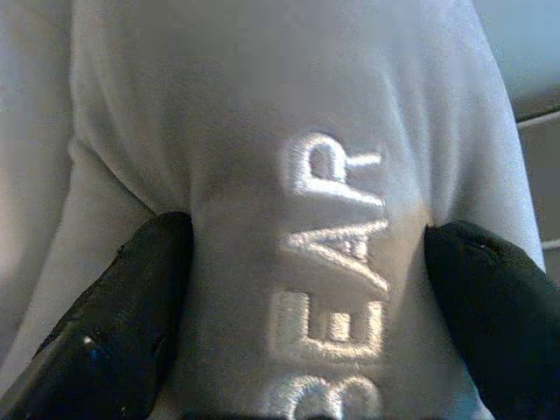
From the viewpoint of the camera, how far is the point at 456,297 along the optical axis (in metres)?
0.08

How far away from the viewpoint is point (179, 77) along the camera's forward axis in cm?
8.2

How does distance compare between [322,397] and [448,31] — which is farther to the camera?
[448,31]

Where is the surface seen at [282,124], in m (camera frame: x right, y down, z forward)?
(0.000, -0.019, 0.077)

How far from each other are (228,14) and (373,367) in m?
0.08

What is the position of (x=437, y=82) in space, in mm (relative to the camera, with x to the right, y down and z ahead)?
(46, -38, 103)

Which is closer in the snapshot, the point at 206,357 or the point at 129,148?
the point at 206,357

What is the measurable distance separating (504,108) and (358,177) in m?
0.07

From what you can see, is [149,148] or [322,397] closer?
[322,397]

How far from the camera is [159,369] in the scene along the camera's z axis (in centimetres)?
7.1

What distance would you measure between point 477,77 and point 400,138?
4.6 centimetres

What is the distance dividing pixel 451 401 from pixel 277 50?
0.09 m

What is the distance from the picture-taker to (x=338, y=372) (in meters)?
0.07

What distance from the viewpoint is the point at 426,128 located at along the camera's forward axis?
9.8cm

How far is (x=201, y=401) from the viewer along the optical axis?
2.91 inches

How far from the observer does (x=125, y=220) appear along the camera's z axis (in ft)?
0.34

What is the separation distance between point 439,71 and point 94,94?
99mm

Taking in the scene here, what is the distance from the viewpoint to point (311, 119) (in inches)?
3.09

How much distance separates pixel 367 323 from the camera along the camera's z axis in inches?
3.00

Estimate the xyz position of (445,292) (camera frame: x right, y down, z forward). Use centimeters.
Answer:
(4.0, 2.0, 8.6)

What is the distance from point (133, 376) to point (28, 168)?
0.245 ft
